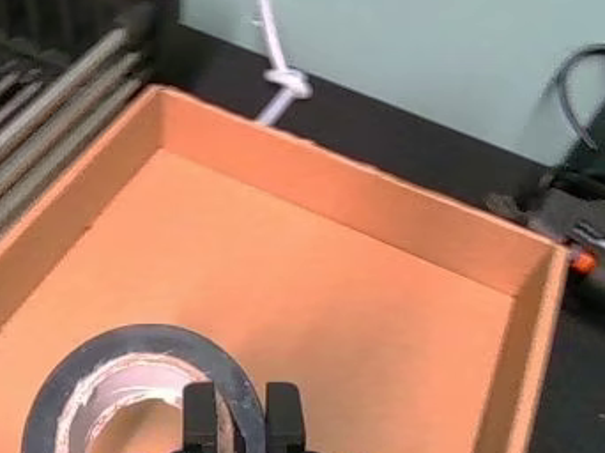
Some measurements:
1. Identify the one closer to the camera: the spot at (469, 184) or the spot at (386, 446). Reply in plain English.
Measured from the camera, the closer of the spot at (469, 184) and the spot at (386, 446) is the spot at (386, 446).
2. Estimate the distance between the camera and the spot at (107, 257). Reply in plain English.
From the viewpoint of this photo, the spot at (107, 257) is 30.8 centimetres away.
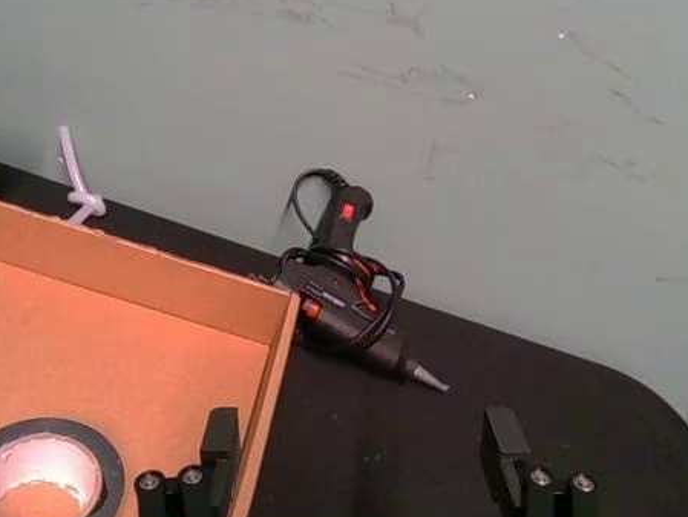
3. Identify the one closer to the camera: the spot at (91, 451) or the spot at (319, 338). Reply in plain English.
Measured from the camera, the closer of the spot at (91, 451) and the spot at (319, 338) is the spot at (91, 451).
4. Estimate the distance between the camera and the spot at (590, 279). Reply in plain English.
From the viewpoint of this photo, the spot at (590, 279) is 43.0 centimetres away.
